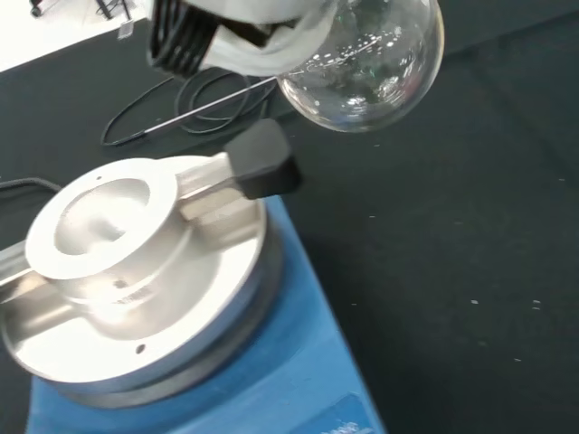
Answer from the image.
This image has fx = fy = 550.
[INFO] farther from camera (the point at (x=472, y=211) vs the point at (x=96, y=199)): the point at (x=472, y=211)
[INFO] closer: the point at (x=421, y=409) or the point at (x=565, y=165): the point at (x=421, y=409)
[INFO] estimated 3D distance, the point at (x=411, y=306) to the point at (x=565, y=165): 0.14 metres
